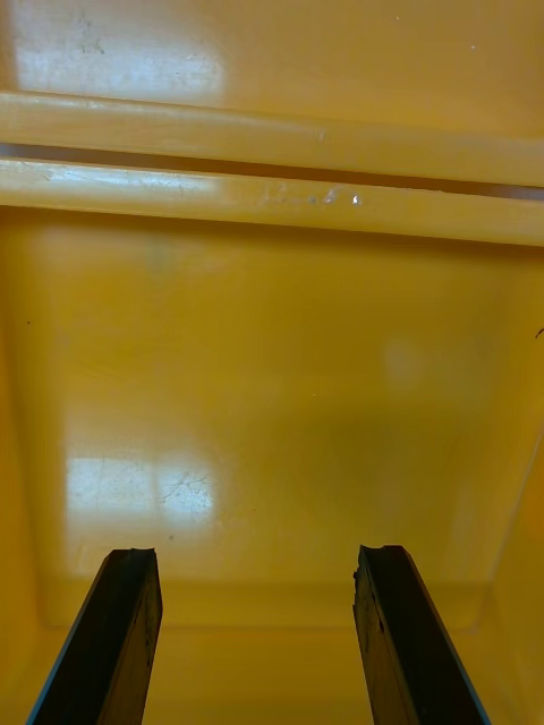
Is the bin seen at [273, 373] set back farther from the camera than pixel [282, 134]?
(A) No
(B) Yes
(B)
